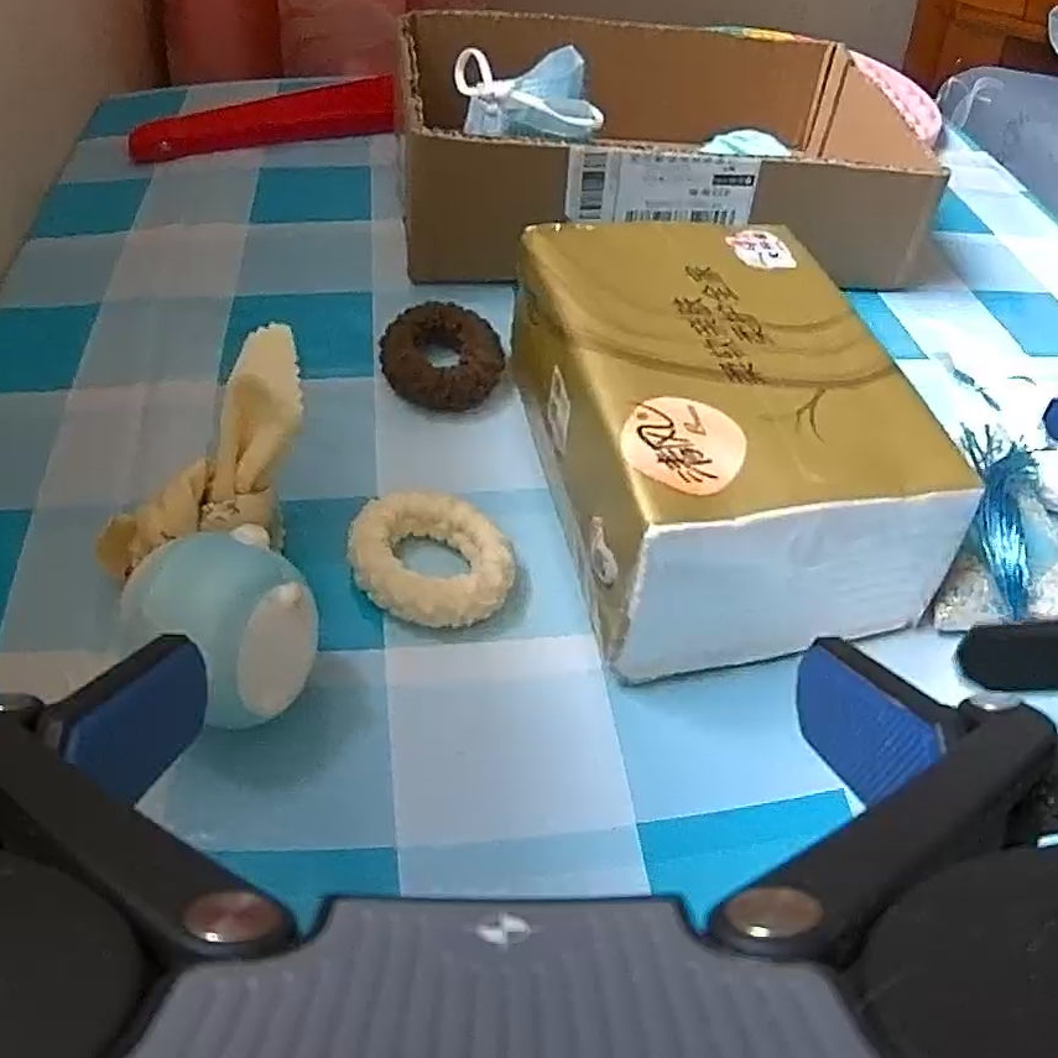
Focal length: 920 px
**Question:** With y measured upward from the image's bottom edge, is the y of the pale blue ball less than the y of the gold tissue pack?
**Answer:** yes

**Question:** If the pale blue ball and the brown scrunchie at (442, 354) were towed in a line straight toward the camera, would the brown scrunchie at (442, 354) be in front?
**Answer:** no

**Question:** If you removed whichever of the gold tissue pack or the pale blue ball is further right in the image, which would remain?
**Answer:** the pale blue ball

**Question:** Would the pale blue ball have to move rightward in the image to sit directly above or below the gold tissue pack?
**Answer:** yes

